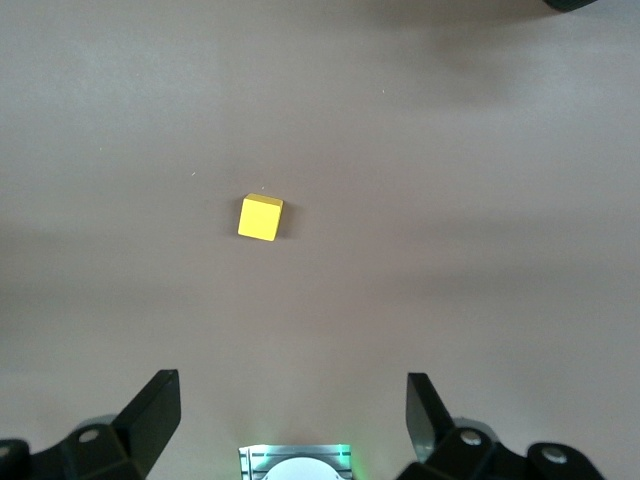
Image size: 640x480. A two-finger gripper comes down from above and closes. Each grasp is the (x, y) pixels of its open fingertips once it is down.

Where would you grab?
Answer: [[237, 210], [287, 221]]

